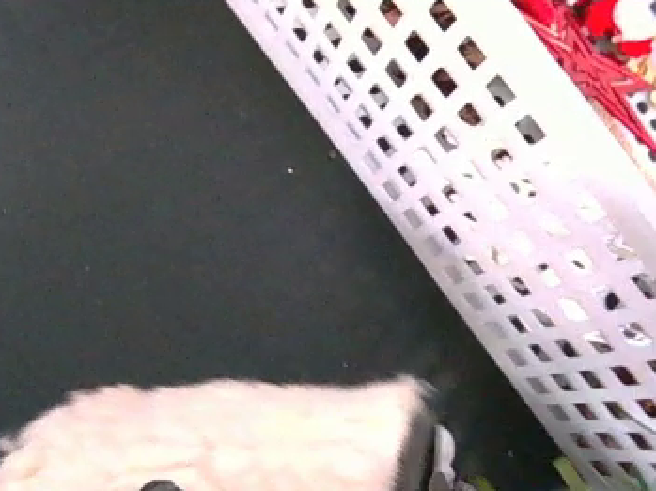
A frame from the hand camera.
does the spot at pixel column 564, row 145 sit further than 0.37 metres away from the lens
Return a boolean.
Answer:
false
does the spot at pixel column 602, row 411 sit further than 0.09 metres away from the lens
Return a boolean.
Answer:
true
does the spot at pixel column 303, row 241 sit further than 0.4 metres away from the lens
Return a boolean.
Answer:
false
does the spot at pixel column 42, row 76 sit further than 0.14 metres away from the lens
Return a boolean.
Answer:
true
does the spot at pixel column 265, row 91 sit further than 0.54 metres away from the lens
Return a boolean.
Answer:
false
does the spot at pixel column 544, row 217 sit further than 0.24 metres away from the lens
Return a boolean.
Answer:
false
